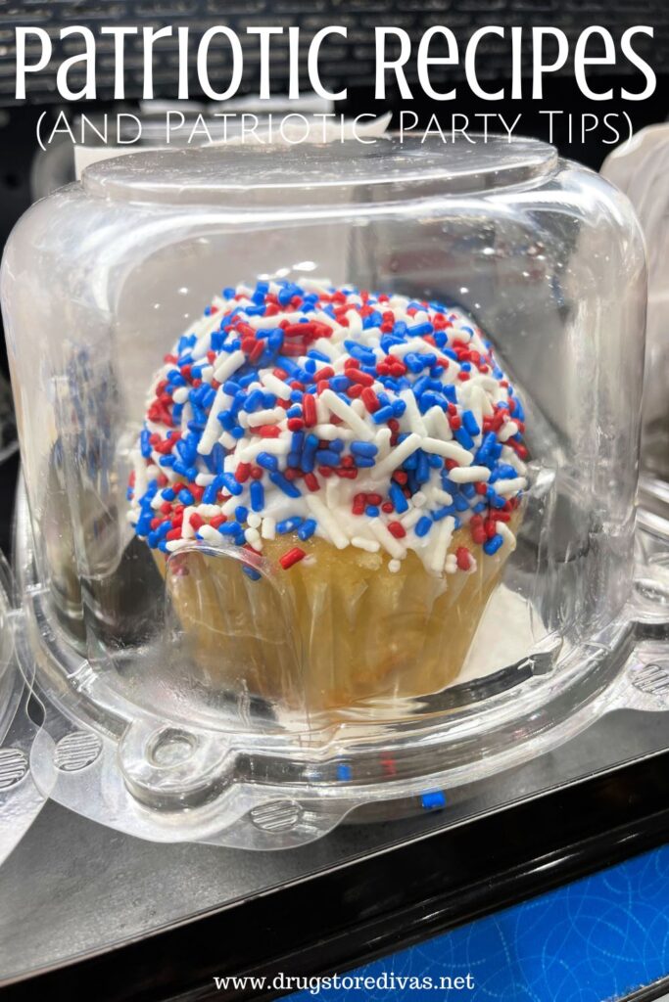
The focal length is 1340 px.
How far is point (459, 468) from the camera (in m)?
0.25
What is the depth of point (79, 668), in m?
0.26
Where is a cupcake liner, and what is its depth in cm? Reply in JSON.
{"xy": [328, 625], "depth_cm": 25.0}
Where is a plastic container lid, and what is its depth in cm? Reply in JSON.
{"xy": [320, 171], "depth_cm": 26.4}
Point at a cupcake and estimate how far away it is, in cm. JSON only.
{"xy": [330, 492], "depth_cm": 24.3}
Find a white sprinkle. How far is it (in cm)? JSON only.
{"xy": [213, 423], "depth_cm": 24.9}
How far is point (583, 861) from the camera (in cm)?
24.1
